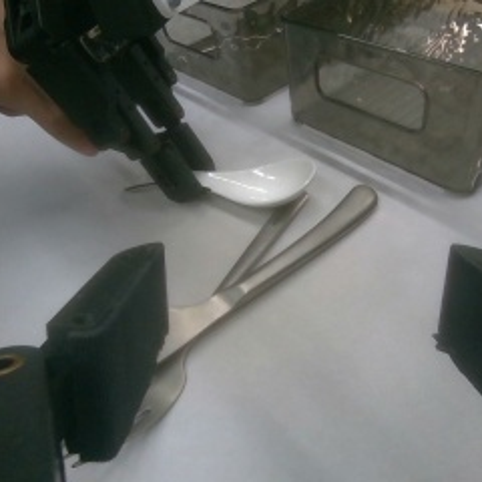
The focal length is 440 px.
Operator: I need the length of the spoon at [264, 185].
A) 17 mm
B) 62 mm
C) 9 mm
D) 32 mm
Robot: B) 62 mm
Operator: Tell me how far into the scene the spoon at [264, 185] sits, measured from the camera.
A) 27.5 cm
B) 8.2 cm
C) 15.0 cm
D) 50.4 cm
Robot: A) 27.5 cm
